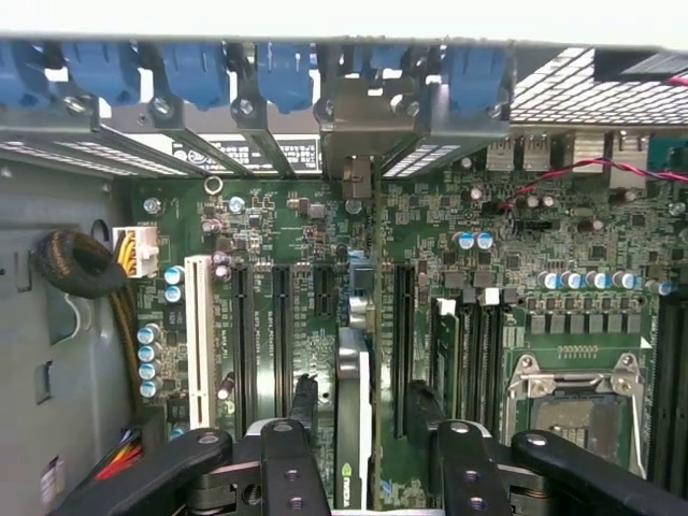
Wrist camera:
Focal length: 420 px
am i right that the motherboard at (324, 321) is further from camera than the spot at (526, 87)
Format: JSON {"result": true}
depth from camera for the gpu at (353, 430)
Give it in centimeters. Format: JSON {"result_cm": 14.6}
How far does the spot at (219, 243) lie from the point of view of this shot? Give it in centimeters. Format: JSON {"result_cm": 21.2}
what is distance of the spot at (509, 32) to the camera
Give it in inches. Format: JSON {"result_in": 2.5}
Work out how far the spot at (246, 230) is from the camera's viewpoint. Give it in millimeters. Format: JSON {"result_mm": 213}
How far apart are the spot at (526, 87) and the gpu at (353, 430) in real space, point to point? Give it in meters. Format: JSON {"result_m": 0.126}
